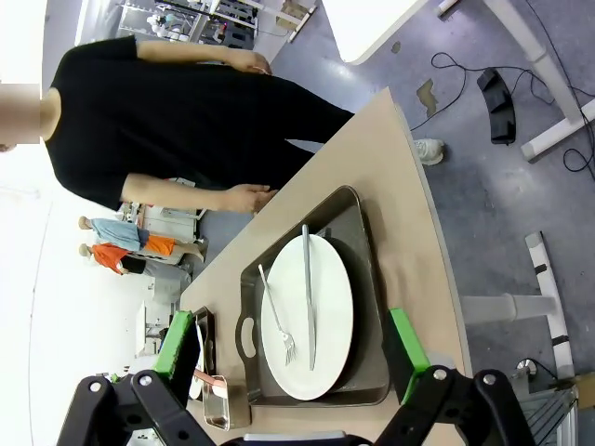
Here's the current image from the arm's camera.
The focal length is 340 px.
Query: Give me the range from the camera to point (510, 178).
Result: 1.065 metres
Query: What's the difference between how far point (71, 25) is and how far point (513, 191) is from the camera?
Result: 1.416 metres
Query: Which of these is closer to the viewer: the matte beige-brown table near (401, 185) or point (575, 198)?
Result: The matte beige-brown table near (401, 185)
